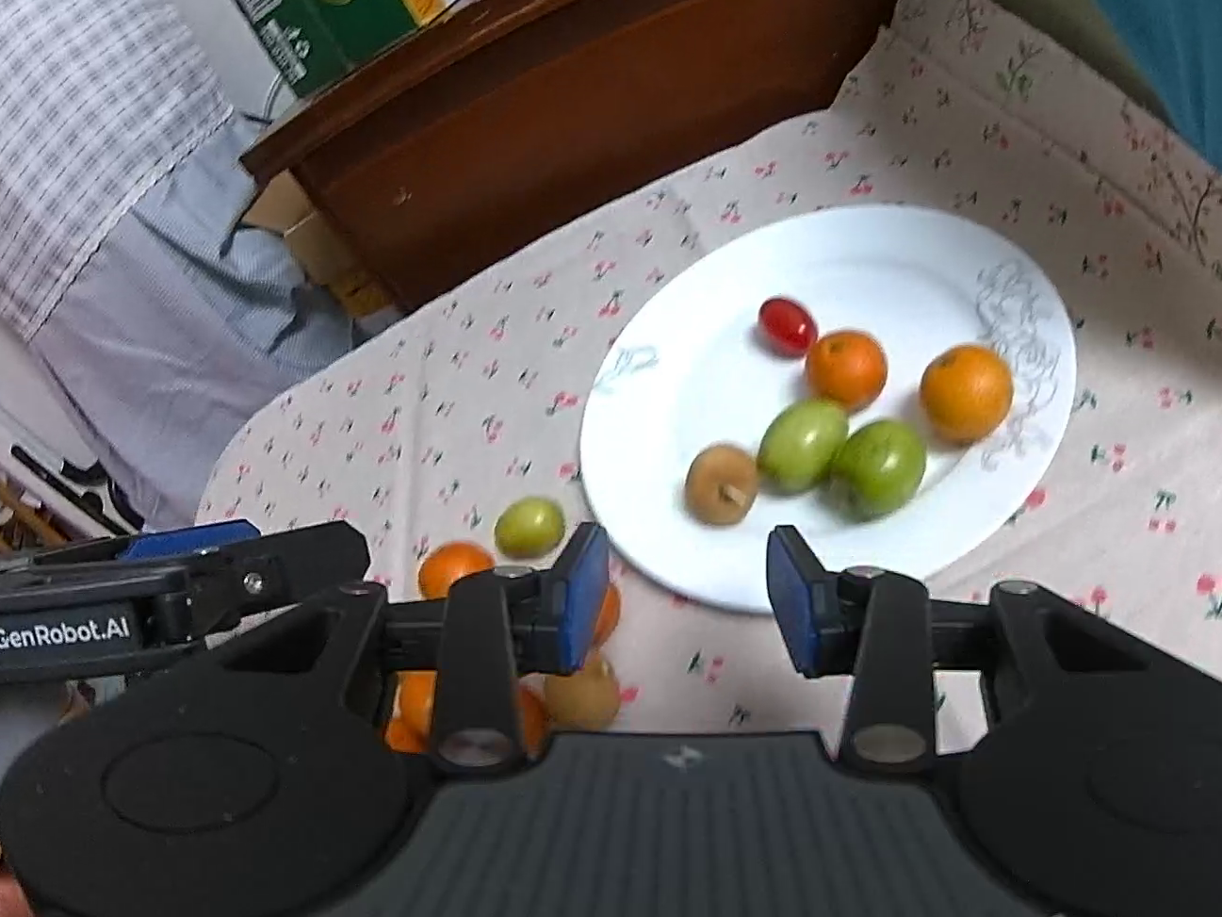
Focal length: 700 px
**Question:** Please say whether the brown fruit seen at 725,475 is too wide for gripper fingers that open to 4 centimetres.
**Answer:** no

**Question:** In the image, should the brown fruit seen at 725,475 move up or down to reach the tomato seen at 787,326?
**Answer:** up

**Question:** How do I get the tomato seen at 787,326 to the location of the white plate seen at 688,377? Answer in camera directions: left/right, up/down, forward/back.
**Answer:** 4.1 centimetres to the left, then 2.1 centimetres down, then 2.4 centimetres forward

